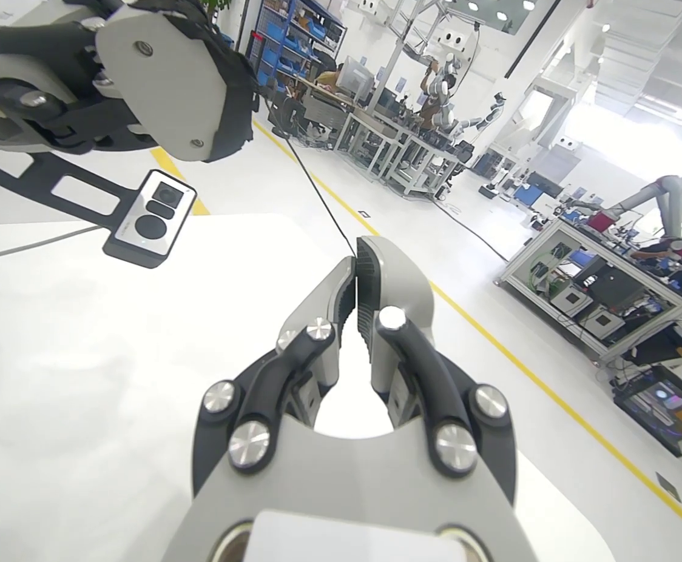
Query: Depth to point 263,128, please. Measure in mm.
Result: 3460 mm
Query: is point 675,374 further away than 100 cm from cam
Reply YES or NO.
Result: YES
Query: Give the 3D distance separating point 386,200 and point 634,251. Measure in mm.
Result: 2727 mm
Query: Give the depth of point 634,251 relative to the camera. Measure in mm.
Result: 2649 mm
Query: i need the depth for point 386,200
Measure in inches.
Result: 139.1 in
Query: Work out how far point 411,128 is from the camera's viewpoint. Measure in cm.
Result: 378.1 cm
